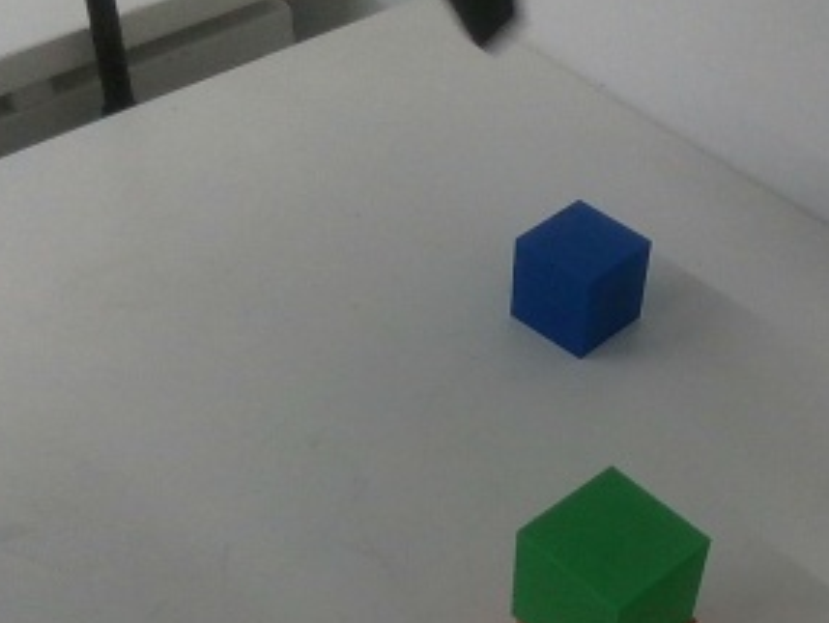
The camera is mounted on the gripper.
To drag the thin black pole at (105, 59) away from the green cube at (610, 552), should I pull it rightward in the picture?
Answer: No.
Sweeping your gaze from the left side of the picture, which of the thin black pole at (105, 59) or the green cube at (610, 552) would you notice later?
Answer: The green cube.
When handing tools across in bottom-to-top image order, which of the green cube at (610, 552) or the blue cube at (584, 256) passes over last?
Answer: The blue cube.
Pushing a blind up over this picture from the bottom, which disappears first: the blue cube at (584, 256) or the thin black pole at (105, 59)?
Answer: The blue cube.
